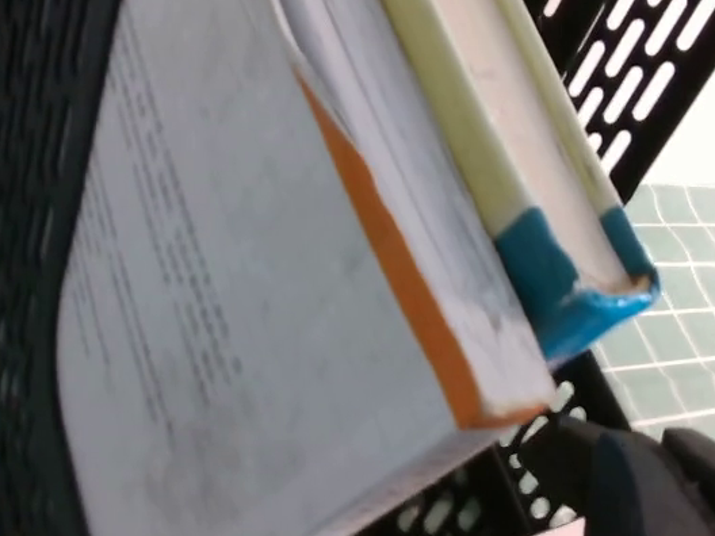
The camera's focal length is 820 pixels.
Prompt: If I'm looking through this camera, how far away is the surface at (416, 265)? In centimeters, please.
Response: roughly 11.2 cm

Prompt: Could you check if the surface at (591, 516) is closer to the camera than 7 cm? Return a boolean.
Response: false

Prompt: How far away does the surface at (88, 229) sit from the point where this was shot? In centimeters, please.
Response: roughly 23.8 cm

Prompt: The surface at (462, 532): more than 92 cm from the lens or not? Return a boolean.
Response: false

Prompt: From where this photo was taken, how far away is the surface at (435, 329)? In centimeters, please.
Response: roughly 10.9 cm

